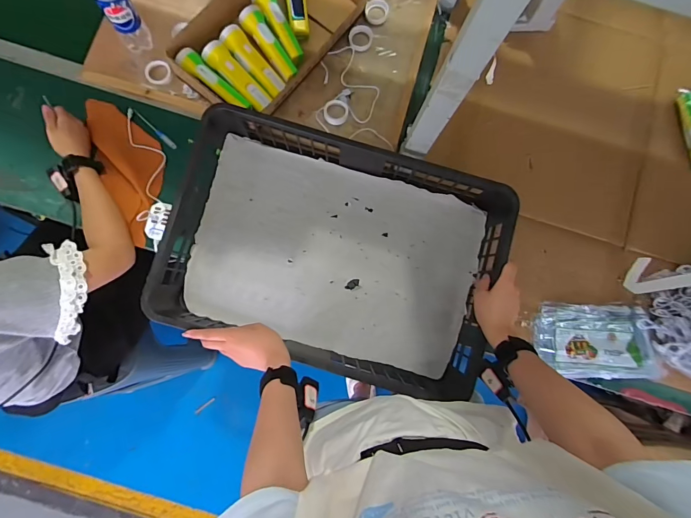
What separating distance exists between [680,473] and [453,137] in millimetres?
669

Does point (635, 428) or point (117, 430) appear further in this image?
point (117, 430)

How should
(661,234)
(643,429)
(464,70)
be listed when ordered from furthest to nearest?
1. (643,429)
2. (661,234)
3. (464,70)

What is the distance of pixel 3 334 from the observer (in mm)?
568

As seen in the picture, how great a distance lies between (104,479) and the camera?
136.8cm

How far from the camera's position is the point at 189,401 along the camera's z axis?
1.409 m

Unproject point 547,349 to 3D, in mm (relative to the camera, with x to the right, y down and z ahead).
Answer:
(403, 180, 747)

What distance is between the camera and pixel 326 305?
0.760 meters

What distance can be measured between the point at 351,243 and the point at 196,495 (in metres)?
1.185

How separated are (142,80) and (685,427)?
177.0 cm

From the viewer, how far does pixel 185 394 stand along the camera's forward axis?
1.408 metres

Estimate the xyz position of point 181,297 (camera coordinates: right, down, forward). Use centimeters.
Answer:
(-32.8, 7.8, 74.6)

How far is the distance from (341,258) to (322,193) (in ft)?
0.461

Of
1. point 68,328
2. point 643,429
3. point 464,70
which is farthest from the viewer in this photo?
point 643,429

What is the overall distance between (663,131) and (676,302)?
0.388 metres

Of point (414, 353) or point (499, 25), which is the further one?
point (414, 353)

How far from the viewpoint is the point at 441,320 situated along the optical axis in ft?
2.477

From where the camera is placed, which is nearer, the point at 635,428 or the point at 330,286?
the point at 330,286

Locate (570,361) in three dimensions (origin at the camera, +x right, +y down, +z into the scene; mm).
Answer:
(447, 205, 744)

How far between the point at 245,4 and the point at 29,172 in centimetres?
57.8

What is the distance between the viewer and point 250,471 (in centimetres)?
38.9

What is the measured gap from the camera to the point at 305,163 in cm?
77.0

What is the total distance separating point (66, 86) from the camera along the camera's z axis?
89.9 cm
